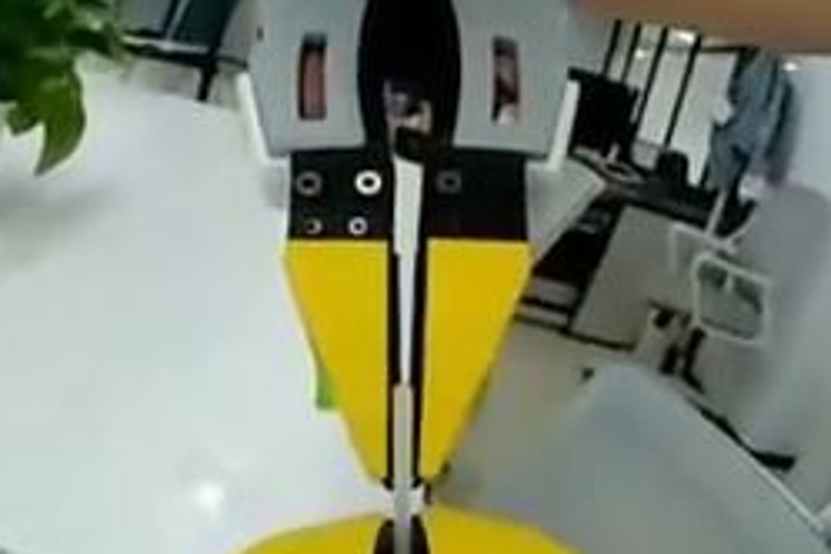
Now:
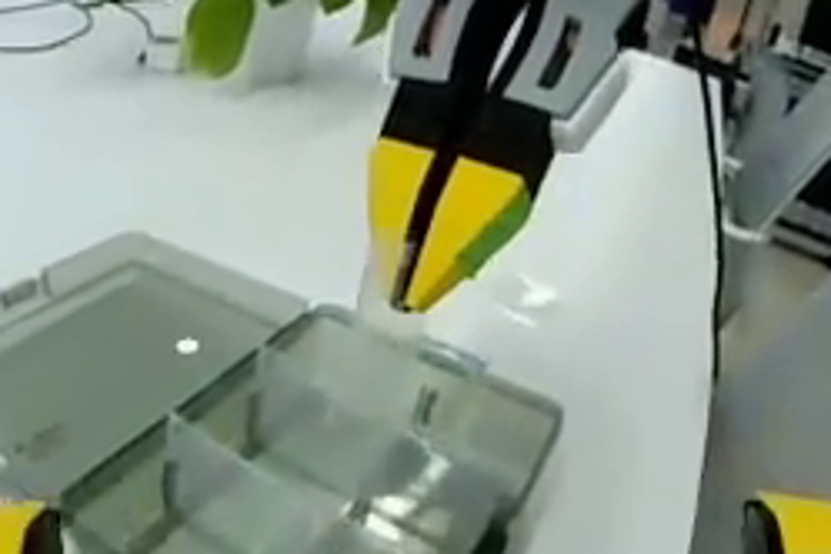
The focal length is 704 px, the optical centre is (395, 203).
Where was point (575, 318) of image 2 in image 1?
[267, 493]
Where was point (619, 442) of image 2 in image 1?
out of view
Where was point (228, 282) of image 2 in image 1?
out of view
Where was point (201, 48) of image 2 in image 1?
out of view
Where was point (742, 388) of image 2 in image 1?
out of view
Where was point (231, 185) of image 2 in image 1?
out of view
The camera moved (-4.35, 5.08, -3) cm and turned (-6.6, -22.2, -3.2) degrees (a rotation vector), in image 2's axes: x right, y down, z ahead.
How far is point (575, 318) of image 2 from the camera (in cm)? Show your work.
Match in image 1: (267, 493)
Lens distortion: too large to triangulate
Depth by eye ~ 43.0 cm
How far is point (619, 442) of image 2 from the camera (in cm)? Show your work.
Match in image 1: out of view, so can't triangulate
Depth by eye ~ 32.4 cm
